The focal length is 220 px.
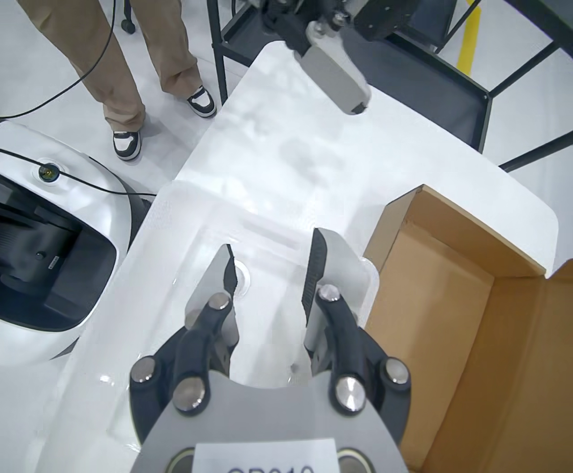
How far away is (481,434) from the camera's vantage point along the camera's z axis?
0.686 feet

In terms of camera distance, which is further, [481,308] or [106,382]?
[481,308]

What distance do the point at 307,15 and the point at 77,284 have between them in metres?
0.786

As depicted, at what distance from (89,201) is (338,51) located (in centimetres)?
64.3

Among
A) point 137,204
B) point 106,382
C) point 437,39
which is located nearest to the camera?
point 106,382

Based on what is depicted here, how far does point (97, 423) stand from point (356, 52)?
3.074 ft

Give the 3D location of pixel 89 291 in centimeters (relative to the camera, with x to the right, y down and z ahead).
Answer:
(-53.1, 16.4, 57.3)

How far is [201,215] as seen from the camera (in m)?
0.262

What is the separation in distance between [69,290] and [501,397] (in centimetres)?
91.0

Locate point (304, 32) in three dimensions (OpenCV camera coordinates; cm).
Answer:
(1.4, -11.8, 11.9)

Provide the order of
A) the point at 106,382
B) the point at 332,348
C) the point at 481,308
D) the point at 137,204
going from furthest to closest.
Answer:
the point at 137,204
the point at 481,308
the point at 106,382
the point at 332,348

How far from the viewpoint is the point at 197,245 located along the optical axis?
256 millimetres

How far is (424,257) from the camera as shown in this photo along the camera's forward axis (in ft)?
0.961

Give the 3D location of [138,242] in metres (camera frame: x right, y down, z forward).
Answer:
(-0.166, 0.012, 0.247)

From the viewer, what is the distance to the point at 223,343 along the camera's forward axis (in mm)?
79

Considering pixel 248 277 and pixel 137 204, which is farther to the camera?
pixel 137 204

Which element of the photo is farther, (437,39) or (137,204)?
(437,39)

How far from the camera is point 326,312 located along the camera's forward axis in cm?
8.0

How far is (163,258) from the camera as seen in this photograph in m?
0.249

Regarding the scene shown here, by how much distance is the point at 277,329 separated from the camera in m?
0.255

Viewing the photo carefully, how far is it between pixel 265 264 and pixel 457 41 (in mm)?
1863

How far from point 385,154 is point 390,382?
0.323 meters

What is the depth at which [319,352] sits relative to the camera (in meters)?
0.079
